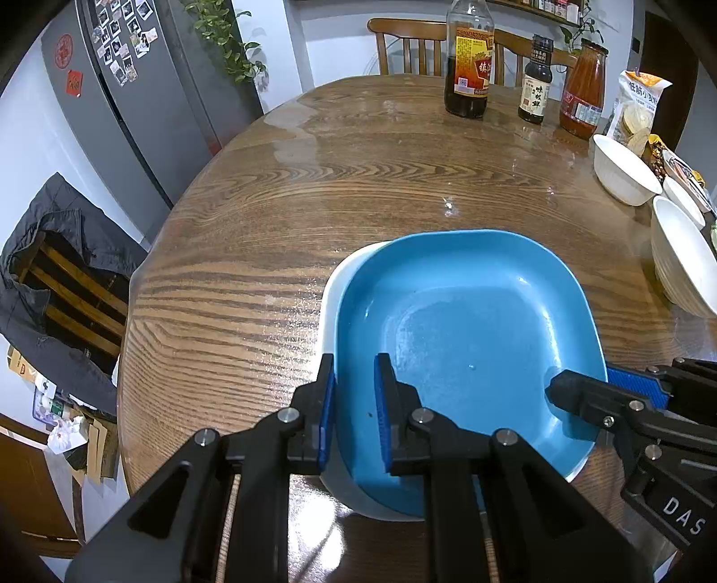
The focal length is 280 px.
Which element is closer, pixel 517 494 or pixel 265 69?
pixel 517 494

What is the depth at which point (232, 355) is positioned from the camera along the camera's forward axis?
16.3 centimetres

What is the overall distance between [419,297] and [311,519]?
0.14 meters

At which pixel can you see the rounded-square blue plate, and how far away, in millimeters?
(466, 341), 131 millimeters

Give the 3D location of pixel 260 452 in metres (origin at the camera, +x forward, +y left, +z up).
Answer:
(0.061, 0.026, -0.042)

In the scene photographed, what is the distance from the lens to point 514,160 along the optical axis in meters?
0.25

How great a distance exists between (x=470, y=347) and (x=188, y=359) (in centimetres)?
18.1

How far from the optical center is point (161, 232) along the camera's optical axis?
24.6cm

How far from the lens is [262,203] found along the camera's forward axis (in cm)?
24.0

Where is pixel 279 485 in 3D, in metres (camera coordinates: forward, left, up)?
(0.052, 0.019, -0.046)

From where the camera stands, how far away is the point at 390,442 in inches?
2.76

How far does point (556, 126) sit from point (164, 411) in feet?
2.05

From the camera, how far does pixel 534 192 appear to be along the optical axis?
221 millimetres

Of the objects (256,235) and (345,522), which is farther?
(256,235)

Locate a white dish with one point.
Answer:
(329,287)

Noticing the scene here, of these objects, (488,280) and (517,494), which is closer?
(517,494)

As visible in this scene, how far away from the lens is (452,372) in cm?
12.4

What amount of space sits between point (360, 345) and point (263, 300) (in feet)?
0.29

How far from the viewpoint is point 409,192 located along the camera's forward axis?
0.23 meters
